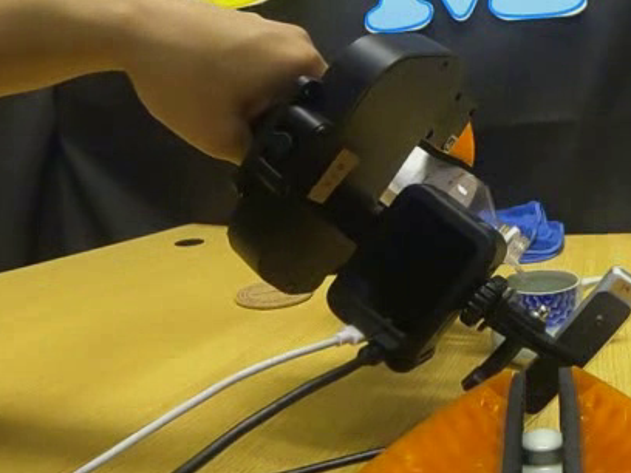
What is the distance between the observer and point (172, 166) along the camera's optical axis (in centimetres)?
101.2

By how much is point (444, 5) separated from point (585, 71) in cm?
24.9

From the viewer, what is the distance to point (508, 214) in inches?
27.34

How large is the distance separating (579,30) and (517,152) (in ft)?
0.762

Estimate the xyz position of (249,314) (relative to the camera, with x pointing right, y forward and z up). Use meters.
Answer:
(-0.074, 0.516, -0.092)

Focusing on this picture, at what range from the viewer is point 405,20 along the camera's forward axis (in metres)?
0.688

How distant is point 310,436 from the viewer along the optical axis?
0.285m

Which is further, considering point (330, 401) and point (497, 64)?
point (497, 64)

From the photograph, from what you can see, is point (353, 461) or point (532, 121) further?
point (532, 121)

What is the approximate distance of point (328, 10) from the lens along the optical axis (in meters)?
0.744

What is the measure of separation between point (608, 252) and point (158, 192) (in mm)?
880

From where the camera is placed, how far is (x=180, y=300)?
1.910ft

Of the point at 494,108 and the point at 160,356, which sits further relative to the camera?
the point at 494,108

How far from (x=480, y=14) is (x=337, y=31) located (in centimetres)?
23.7

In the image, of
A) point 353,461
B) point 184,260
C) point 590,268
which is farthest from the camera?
point 184,260

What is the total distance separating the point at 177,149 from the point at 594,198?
2.647ft

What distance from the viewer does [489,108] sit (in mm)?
669

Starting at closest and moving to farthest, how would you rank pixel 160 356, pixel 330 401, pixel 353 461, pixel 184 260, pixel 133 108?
pixel 353 461 < pixel 330 401 < pixel 160 356 < pixel 184 260 < pixel 133 108

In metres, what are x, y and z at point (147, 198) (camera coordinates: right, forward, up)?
(-0.381, 1.050, 0.075)

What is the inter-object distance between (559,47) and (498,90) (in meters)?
0.118

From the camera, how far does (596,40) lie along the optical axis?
1.862ft

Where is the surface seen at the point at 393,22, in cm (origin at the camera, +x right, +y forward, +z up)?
(10.1, 69.7, 37.4)

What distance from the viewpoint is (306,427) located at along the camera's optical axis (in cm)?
29.7
